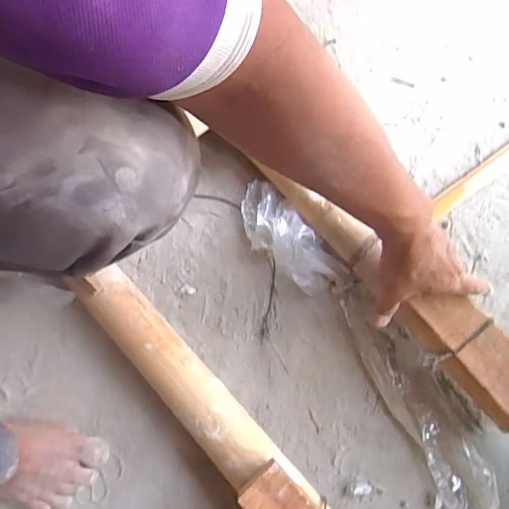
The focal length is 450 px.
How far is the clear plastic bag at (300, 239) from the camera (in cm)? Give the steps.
Edge pixels: (246, 187), (344, 290)
Actual size: about 18.6 cm
Size in the image = sqrt((344 - 246)^2 + (290 - 187)^2) = 142 px
Distance from the camera = focal length * actual size / size in the image = 450 * 18.6 / 142 = 58.9 cm
